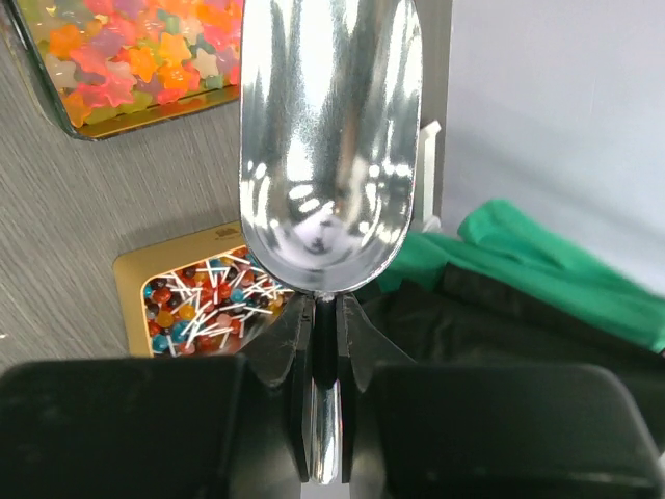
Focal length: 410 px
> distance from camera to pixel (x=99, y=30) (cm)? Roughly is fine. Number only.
25
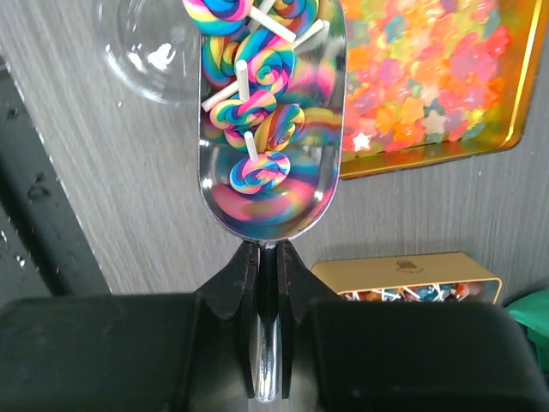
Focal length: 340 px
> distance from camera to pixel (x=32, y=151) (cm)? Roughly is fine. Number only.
24
